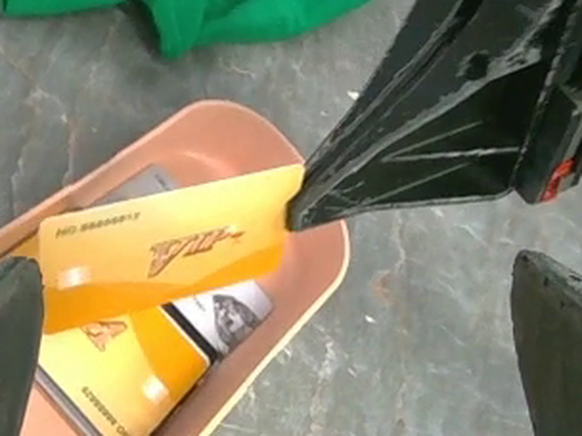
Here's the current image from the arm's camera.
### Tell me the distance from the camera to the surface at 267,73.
about 45.9 cm

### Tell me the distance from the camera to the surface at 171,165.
about 38.3 cm

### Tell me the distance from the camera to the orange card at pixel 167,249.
about 25.7 cm

